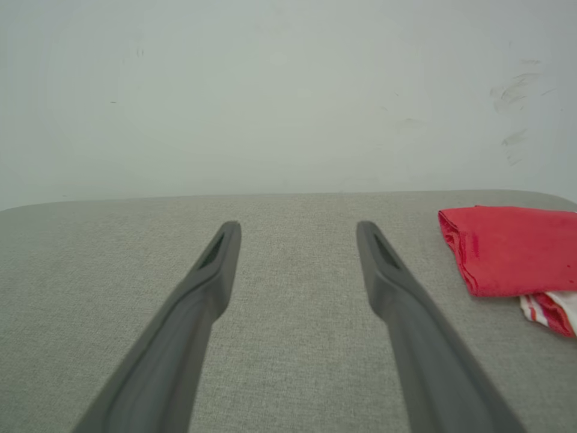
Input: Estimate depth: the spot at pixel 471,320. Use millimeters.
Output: 237 millimeters
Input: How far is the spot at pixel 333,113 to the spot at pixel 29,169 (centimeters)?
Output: 84.6 centimeters
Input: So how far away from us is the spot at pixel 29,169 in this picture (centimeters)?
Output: 81.2 centimeters
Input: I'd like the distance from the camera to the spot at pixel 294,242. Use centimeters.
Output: 35.8 centimeters
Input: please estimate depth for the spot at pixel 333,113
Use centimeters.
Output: 60.6 centimeters
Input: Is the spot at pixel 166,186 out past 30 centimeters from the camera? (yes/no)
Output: yes
